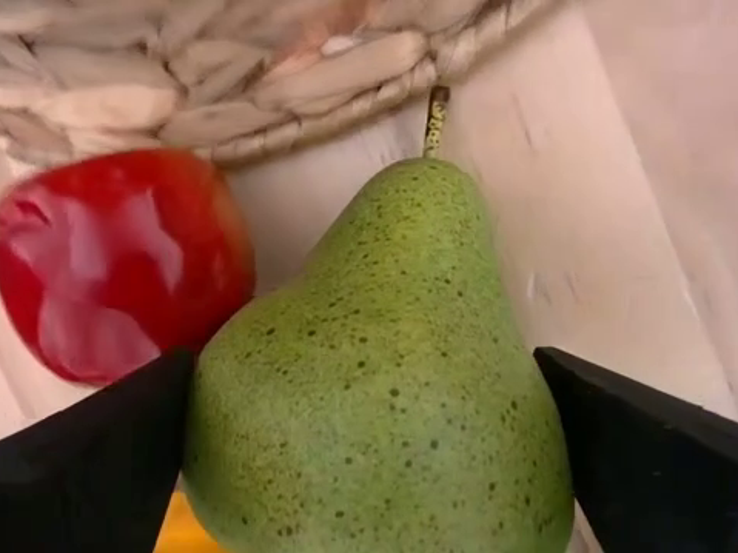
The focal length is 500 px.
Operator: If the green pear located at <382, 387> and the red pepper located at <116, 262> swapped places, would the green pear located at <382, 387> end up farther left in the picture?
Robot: yes
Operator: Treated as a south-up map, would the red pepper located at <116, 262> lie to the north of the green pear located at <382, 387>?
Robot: no
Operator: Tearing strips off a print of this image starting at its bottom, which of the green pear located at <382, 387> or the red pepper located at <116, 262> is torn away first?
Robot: the green pear
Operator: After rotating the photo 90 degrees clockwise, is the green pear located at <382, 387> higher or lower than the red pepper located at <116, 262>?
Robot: lower
